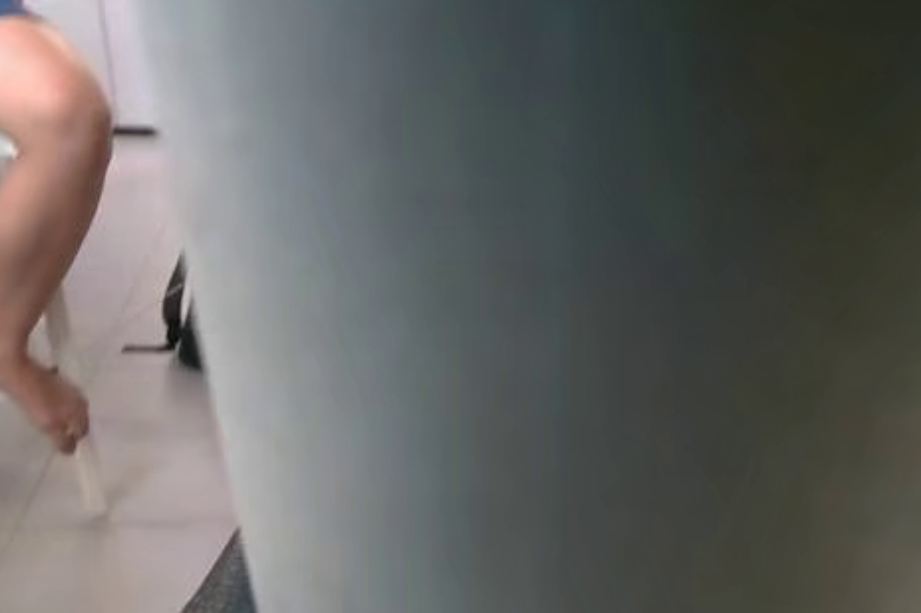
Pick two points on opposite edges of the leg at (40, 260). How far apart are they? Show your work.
Physical span ≈ 54.9 cm
Opposite edges: (7, 16), (67, 450)
Apparent span = √((67 - 7)² + (450 - 16)²) = 438 px
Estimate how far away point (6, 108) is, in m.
0.890
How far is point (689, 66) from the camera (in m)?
0.041
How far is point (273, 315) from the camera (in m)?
0.053
